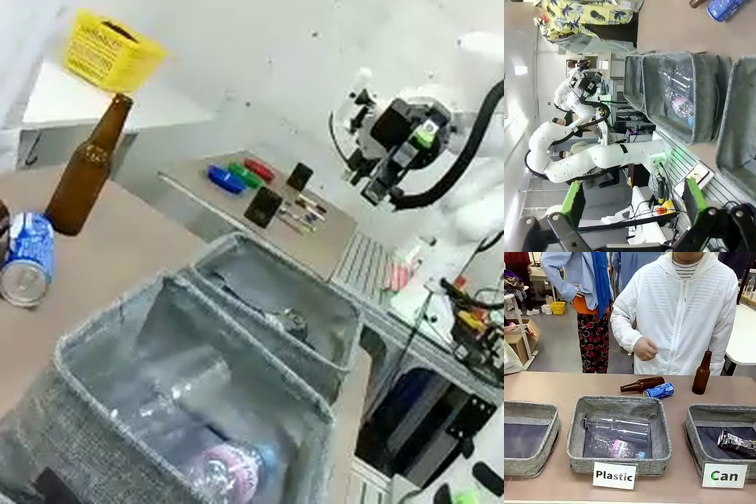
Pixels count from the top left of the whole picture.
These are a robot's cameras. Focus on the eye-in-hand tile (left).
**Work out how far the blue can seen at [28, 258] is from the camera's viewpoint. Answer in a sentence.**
The distance between the lens and the blue can seen at [28, 258] is 69.1 centimetres.

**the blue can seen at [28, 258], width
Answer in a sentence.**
The real-world width of the blue can seen at [28, 258] is close to 5.2 centimetres.

